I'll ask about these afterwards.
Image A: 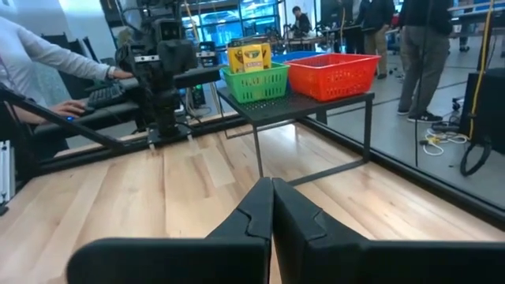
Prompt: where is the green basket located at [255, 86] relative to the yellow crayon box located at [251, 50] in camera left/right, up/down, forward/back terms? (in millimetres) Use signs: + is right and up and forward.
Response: 7, -64, 2

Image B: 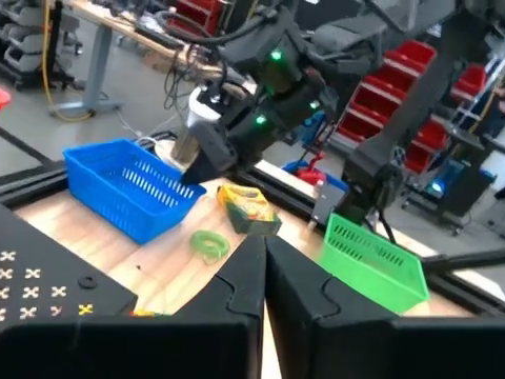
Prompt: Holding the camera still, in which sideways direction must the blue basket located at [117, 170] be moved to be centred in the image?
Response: right

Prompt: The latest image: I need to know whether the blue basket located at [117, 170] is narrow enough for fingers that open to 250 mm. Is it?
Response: yes

